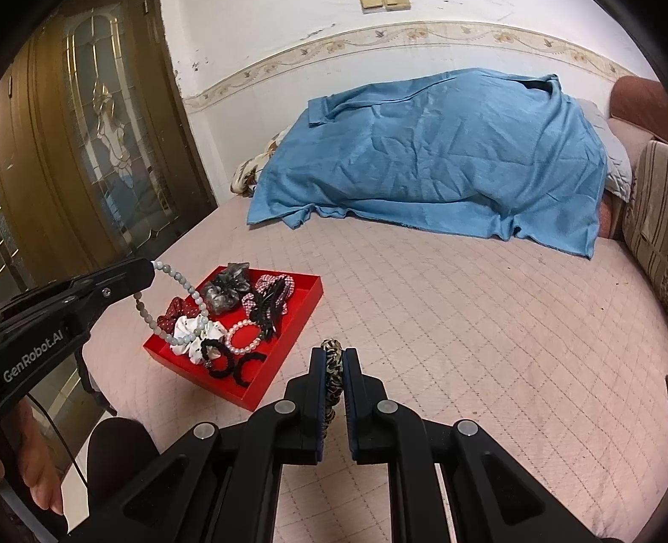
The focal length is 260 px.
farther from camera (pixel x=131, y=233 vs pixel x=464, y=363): pixel x=131, y=233
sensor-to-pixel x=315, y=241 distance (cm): 59
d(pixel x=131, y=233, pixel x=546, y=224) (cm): 145
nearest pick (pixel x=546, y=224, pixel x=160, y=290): pixel x=546, y=224
